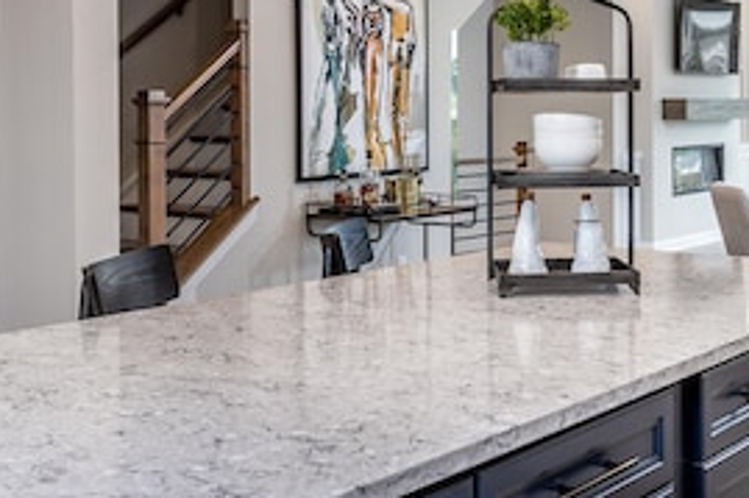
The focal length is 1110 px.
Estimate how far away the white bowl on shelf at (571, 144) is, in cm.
243.2
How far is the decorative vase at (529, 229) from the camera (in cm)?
242.9
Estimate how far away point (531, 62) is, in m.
2.553
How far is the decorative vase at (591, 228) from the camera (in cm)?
245.3
